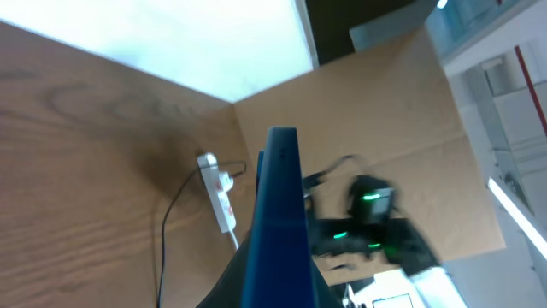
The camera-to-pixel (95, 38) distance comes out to 17.9 inches.
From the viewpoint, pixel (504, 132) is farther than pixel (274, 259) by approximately 101.2 inches.
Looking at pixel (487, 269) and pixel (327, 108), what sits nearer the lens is pixel (327, 108).
